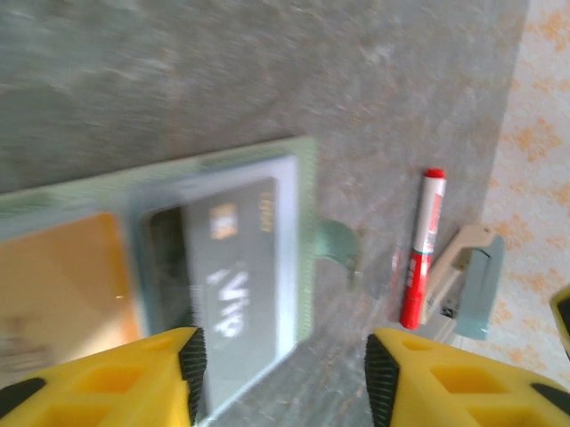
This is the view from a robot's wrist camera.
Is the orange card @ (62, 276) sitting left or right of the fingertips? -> left
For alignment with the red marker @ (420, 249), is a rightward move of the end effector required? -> yes
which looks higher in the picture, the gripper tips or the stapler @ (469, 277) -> the stapler @ (469, 277)
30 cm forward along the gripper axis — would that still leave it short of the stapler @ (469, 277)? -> no
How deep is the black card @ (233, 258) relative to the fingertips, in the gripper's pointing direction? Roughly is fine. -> 4 cm
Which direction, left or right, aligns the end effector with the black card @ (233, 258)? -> left
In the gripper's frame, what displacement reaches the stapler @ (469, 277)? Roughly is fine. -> right: 18 cm / down: 14 cm / forward: 22 cm
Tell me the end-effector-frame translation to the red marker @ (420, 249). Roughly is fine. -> right: 11 cm / down: 8 cm / forward: 18 cm
